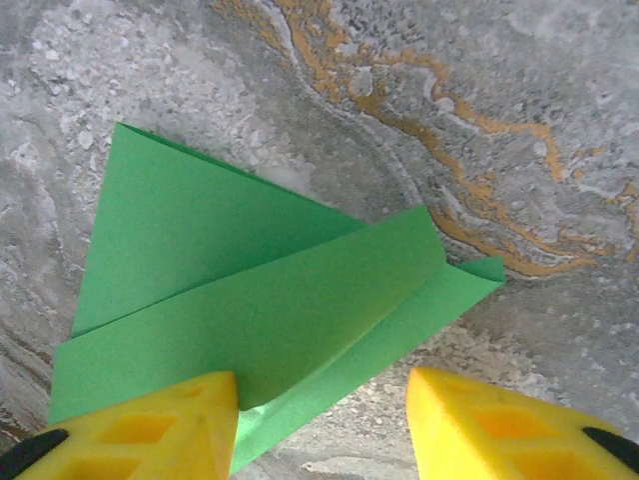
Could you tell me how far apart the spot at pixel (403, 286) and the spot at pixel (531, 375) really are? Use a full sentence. The vector from the spot at pixel (403, 286) to the spot at pixel (531, 375) has a length of 1.5 inches.
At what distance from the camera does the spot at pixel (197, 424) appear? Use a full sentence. From the lens, the spot at pixel (197, 424) is about 2.6 inches away.
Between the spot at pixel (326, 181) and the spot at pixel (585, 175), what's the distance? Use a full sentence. The straight-line distance between the spot at pixel (326, 181) and the spot at pixel (585, 175) is 2.0 inches.
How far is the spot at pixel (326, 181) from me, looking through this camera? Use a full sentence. The distance between the lens and the spot at pixel (326, 181) is 3.3 inches.
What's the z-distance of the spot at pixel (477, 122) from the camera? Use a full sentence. From where the picture was taken, the spot at pixel (477, 122) is about 3.0 inches away.
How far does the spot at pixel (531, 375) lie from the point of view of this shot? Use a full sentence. From the lens, the spot at pixel (531, 375) is about 3.5 inches away.
